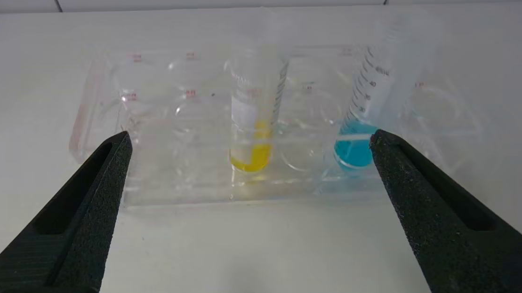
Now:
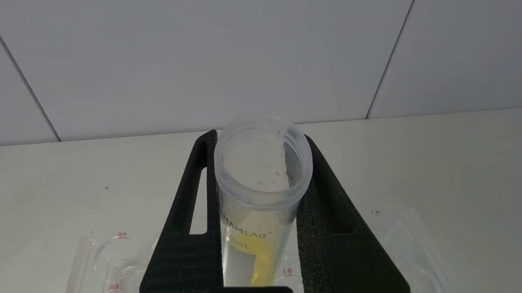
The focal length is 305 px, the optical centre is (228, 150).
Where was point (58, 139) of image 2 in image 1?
[60, 10]
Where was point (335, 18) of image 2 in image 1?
out of view
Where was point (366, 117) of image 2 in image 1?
[384, 2]
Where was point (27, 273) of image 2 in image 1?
[39, 119]
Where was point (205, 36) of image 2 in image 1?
out of view
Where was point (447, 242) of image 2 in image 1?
[454, 111]
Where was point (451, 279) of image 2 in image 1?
[455, 139]
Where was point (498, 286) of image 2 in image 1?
[498, 146]
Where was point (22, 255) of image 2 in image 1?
[33, 105]
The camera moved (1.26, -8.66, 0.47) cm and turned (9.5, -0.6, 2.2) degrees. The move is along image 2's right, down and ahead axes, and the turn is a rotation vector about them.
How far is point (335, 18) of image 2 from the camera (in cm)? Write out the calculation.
Same point in image 1: out of view, so can't triangulate
Depth by eye ≈ 31.0 cm
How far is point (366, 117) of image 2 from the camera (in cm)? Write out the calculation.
Same point in image 1: (384, 2)
Lens distortion: small
With the camera's turn undone = (384, 2) rotated by (-9.5, 0.6, -2.2) degrees = (373, 54)
Parallax in y = 54 − 117 = -63 px
Pixels from centre = 54 − 150 = -96 px
Depth = (focal length × move down − pixels from centre × move ahead) / parallax = (305 × (-8.66) − (-96) × 0.47) / (-63) = (-2641.3 − (-45.12)) / (-63) = -2596.18 / (-63) = 41.2 cm
